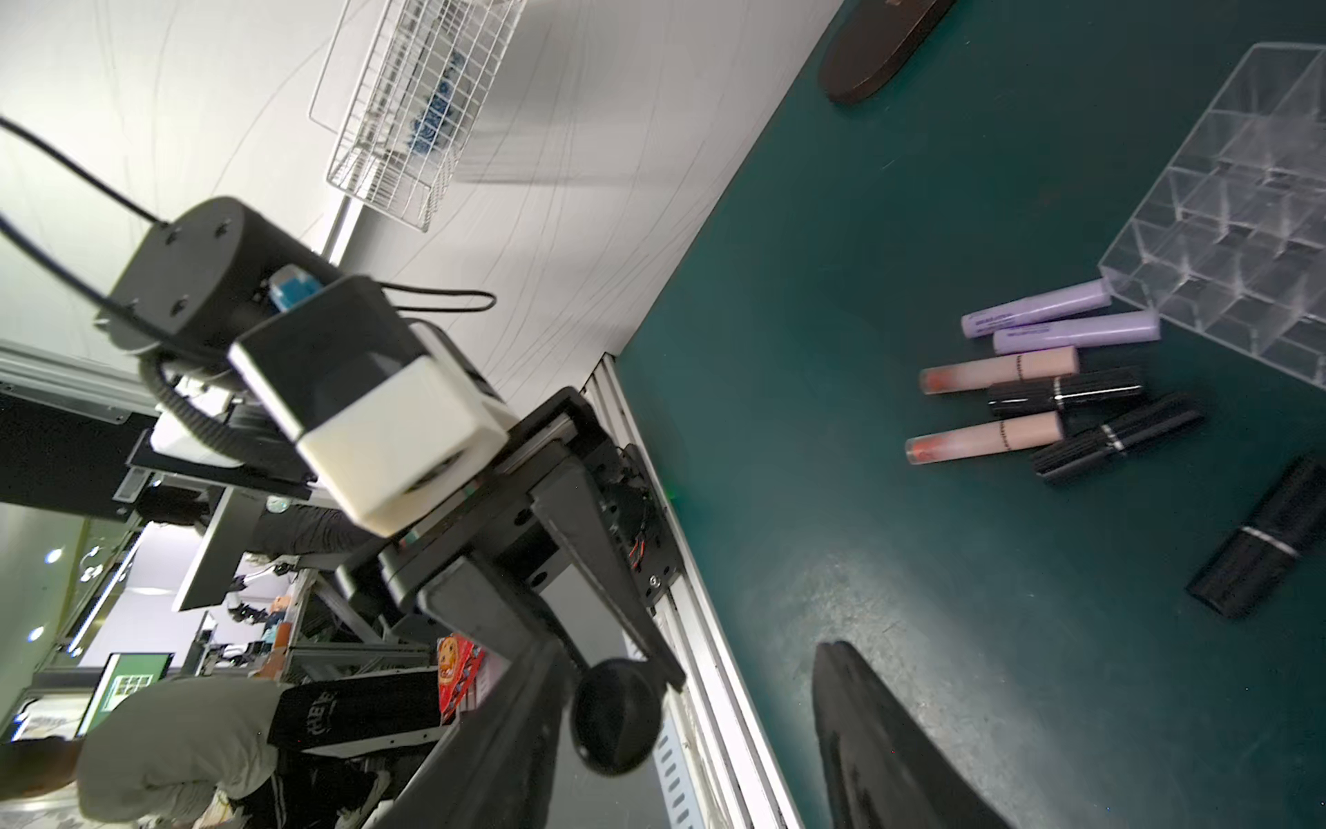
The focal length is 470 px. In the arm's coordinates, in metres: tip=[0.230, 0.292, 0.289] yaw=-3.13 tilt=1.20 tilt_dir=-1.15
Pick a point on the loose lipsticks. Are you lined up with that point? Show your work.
Loose lipsticks: pixel (1061, 392)
Spot straight below the gripper: (1032, 705)
Gap right in the image ≈ 0.072 m
Gap up in the image ≈ 0.154 m
Image right, in the arm's axes = (cos(yaw), sin(yaw)) = (cos(-3.13), sin(-3.13)) = (-1.000, -0.012)
Image up, in the arm's axes = (-sin(yaw), cos(yaw)) = (0.012, -1.000)
Move = gap right × image right + gap up × image up = 0.072 × (-1.000, -0.012) + 0.154 × (0.012, -1.000) = (-0.070, -0.155) m
Target = tip + move = (0.230, 0.292) + (-0.070, -0.155) = (0.160, 0.137) m
Length of the move = √((-0.070)² + (-0.155)²) = 0.170 m
Lined up (within 0.02 m)? 0.170 ≥ 0.02, so no
